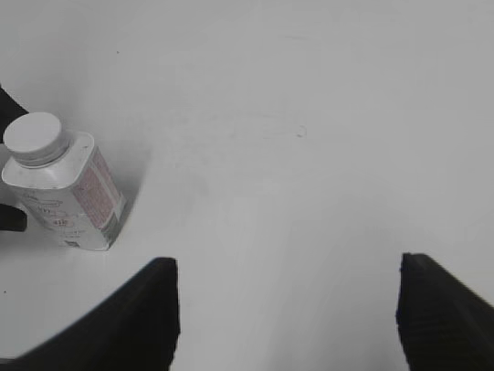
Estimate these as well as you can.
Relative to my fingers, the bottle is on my left.
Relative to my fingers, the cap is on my left.
